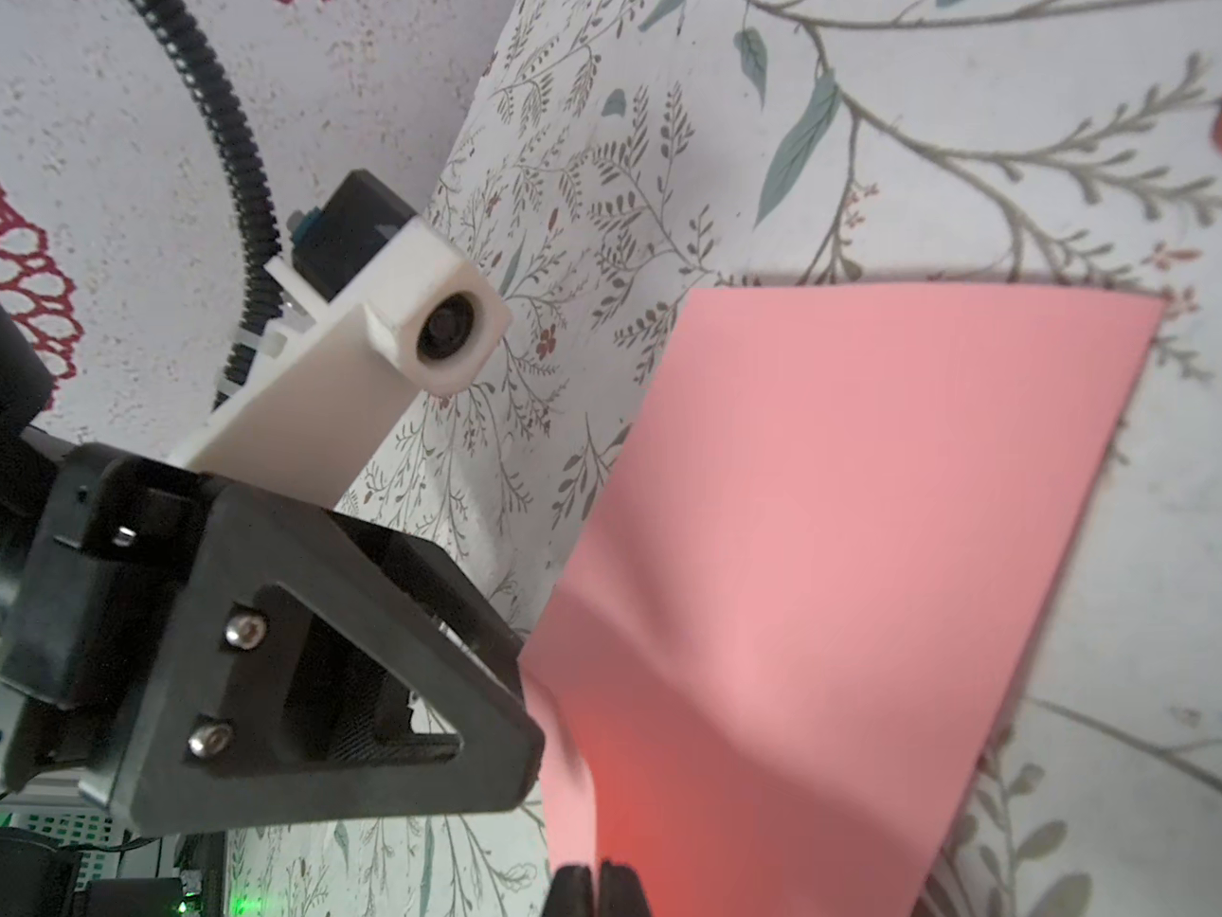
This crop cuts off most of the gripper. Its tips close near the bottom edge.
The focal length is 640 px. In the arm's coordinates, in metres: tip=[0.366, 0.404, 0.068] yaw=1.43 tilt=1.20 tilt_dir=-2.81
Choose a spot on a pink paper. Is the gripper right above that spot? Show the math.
Pink paper: pixel (775, 652)
Going straight down, the gripper lands at: (765, 904)
Offset right in the image ≈ 0.012 m
Offset up in the image ≈ 0.042 m
Image right, in the arm's axes = (cos(yaw), sin(yaw)) = (cos(1.43), sin(1.43)) = (0.140, 0.990)
Image up, in the arm's axes = (-sin(yaw), cos(yaw)) = (-0.990, 0.140)
Move = offset right × image right + offset up × image up = 0.012 × (0.140, 0.990) + 0.042 × (-0.990, 0.140) = (-0.040, 0.018) m
Target = tip + move = (0.366, 0.404) + (-0.040, 0.018) = (0.326, 0.422) m
Distance to move = √((-0.040)² + 0.018²) = 0.044 m
Lined up (within 0.02 m)? 0.044 ≥ 0.02, so no
